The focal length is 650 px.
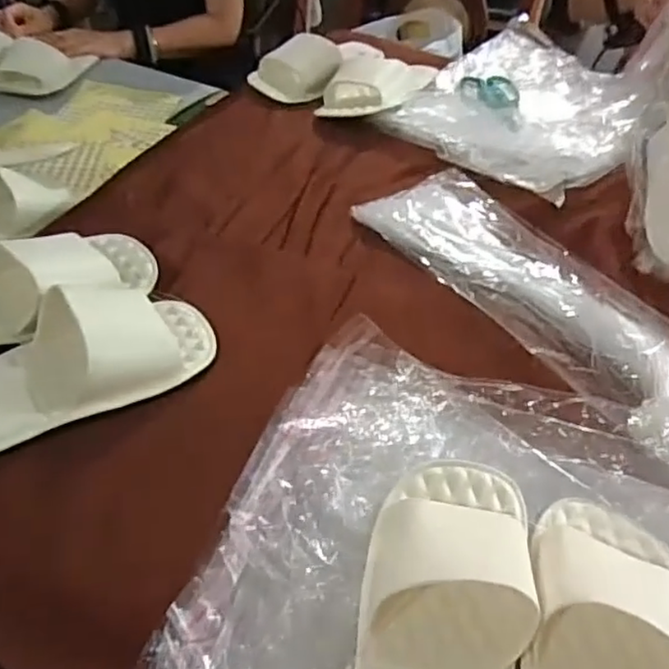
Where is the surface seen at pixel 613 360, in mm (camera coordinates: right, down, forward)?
(232, 23, 544)

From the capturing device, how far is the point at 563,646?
37.2 centimetres

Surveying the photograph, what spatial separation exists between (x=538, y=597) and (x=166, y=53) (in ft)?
3.838

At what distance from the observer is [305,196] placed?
2.382ft

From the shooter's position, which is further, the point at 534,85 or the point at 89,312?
the point at 534,85

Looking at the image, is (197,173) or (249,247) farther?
(197,173)

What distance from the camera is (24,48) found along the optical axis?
1045 mm

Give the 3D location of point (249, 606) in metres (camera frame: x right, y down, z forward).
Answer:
(-0.050, 0.161, 0.373)

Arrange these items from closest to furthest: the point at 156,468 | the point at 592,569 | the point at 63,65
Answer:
the point at 592,569 < the point at 156,468 < the point at 63,65

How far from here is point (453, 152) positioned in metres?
0.799

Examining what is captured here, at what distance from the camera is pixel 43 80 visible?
1.038m

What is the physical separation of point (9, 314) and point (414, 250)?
36.4 cm

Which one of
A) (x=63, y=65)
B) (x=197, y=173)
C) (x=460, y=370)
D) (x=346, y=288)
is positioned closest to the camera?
(x=460, y=370)

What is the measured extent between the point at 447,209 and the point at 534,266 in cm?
11.3

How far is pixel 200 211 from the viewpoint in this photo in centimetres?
69.7

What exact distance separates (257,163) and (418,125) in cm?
20.4

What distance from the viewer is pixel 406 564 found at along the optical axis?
0.383 m

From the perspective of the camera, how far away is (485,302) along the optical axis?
23.09 inches

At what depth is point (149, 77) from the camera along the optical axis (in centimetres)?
114.9

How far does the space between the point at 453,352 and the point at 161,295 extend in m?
0.258

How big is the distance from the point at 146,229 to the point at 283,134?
0.815 ft

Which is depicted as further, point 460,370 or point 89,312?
point 460,370

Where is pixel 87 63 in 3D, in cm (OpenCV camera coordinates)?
(-41.2, -44.8, 112.3)
